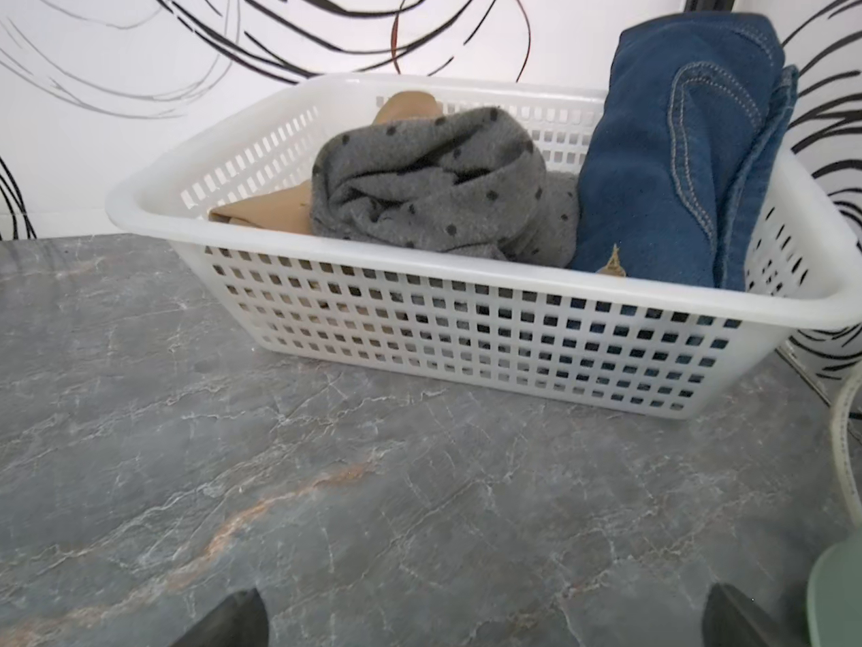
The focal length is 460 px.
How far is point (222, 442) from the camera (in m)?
0.250
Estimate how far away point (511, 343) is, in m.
0.234
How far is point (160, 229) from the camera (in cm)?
20.4
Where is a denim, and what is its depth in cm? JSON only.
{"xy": [675, 176], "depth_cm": 22.9}
